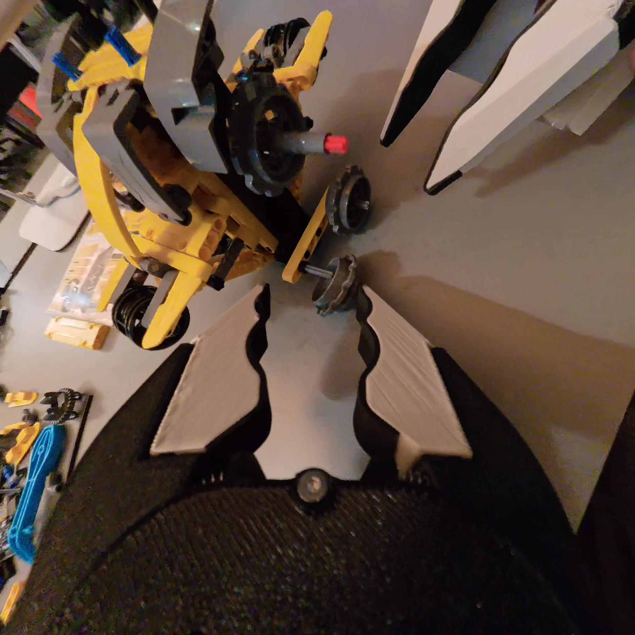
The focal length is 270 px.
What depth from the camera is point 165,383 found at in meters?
0.08

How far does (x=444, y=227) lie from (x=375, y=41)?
20.0cm

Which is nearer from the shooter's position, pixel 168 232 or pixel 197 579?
pixel 197 579

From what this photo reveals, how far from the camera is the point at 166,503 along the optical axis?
0.172ft

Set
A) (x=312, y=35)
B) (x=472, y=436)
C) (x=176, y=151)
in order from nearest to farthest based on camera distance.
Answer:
(x=472, y=436) < (x=176, y=151) < (x=312, y=35)

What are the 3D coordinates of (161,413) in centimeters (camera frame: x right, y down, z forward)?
(-4.1, 2.5, 7.0)

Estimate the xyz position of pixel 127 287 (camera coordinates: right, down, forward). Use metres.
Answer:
(-0.101, -0.016, 0.142)

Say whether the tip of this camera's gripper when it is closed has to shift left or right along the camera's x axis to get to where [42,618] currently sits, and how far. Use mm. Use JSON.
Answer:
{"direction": "left", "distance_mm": 41}

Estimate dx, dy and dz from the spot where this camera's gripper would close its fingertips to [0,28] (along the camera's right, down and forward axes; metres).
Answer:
(-0.279, -0.240, 0.082)

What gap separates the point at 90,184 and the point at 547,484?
0.566ft

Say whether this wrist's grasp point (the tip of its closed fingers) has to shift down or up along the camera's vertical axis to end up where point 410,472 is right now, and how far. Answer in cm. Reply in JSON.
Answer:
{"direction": "down", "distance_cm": 5.3}

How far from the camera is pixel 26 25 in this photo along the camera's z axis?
12.458 feet

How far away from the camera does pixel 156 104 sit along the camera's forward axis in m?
0.08

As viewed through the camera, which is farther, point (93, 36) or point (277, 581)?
point (93, 36)

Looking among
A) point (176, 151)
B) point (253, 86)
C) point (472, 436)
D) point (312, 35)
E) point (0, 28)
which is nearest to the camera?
point (472, 436)

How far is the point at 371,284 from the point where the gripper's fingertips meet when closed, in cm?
3.6

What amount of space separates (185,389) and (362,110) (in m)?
0.24

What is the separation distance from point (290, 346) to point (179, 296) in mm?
75

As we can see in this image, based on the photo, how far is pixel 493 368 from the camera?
0.13m

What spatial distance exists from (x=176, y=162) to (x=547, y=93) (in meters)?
0.14

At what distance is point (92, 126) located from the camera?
86mm

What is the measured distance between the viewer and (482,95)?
101 millimetres

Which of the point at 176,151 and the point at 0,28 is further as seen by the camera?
the point at 0,28

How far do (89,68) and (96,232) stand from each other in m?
0.27

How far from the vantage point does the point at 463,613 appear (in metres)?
0.04

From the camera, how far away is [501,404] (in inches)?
4.86

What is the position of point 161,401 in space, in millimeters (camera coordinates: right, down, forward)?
(-43, 23, 74)
